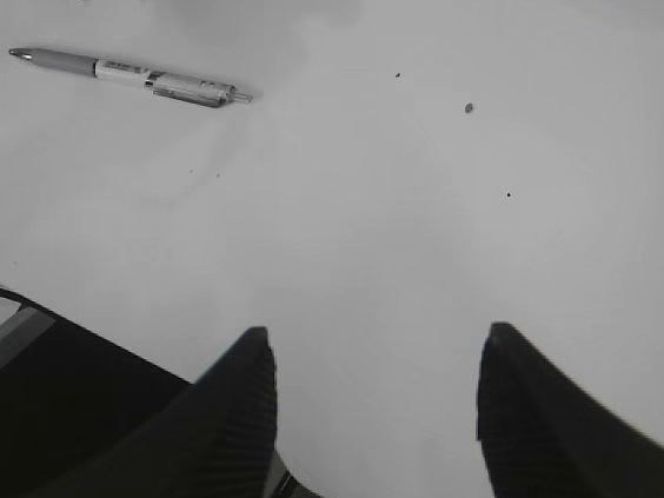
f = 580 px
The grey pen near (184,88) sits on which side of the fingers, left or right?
left
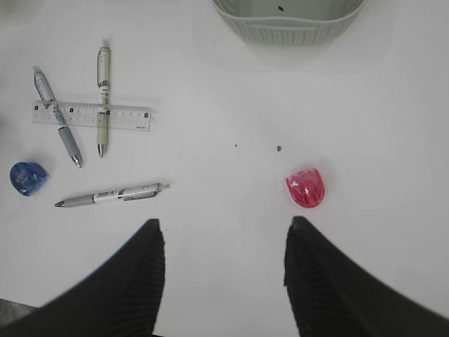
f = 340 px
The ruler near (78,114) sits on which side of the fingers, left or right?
left
